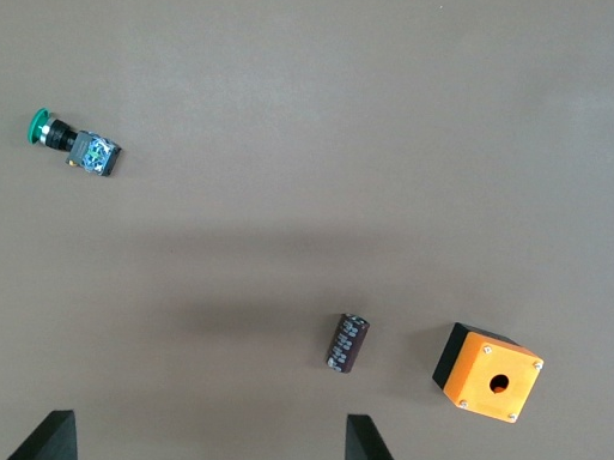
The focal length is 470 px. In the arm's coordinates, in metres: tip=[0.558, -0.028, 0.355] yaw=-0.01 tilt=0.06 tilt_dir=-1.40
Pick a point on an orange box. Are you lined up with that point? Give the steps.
Orange box: pixel (486, 374)
Going straight down, the gripper lands at: (229, 253)
Gap right in the picture ≈ 0.270 m
Gap up in the picture ≈ -0.123 m
Picture right, in the arm's axes = (cos(yaw), sin(yaw)) = (cos(-0.01), sin(-0.01)) = (1.000, -0.010)
Picture up, in the arm's axes = (-sin(yaw), cos(yaw)) = (0.010, 1.000)
Move = gap right * picture right + gap up * picture up = 0.270 * (1.000, -0.010) + (-0.123) * (0.010, 1.000) = (0.269, -0.126) m
Target = tip + move = (0.558, -0.028) + (0.269, -0.126) = (0.827, -0.154) m
Length of the move = sqrt(0.269^2 + (-0.126)^2) = 0.297 m
Lined up (within 0.02 m)? 0.297 >= 0.02, so no
